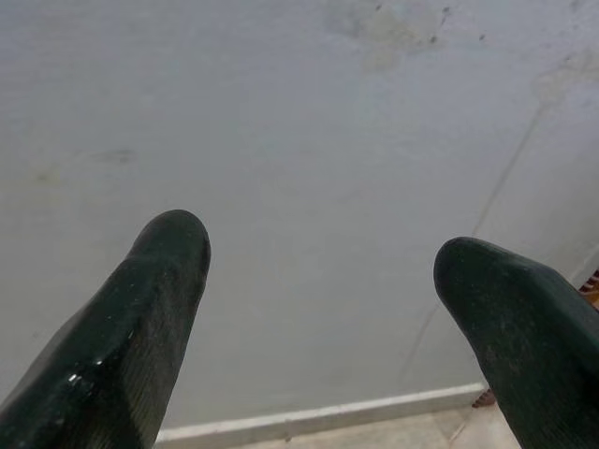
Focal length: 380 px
1. Are the camera and the surface at [342, 167] separated by more than 200 mm? Answer yes or no.
yes
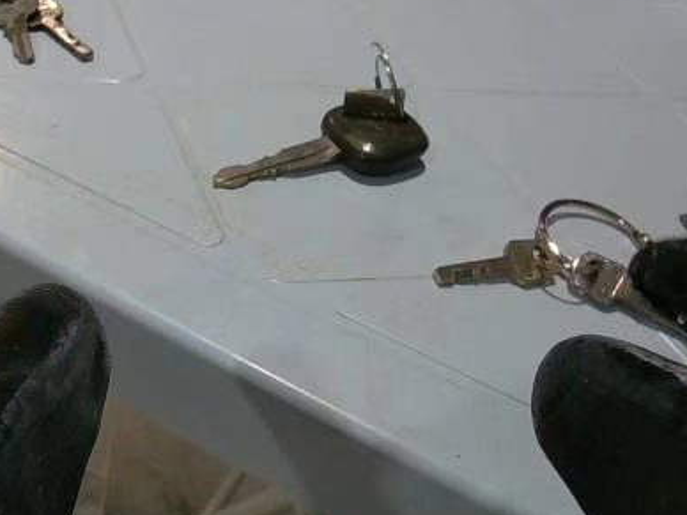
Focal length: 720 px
2. Are the camera and the surface at [563, 99] separated by more than 500 mm? Answer yes or no.
no
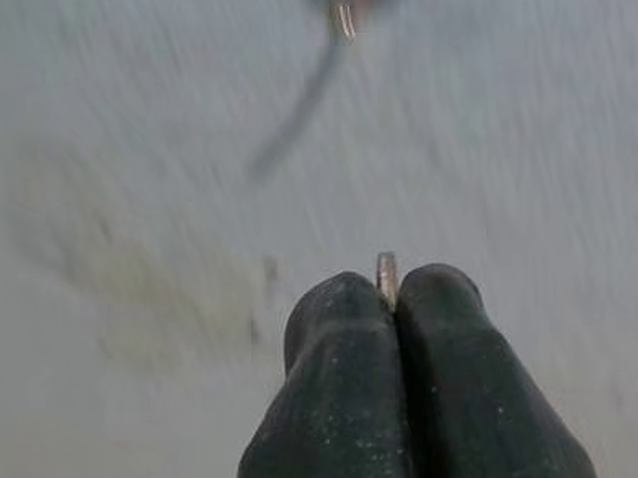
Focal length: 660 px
3. Are the camera and the surface at [371, 198] separated by more than 510 mm? Answer yes or no.
no
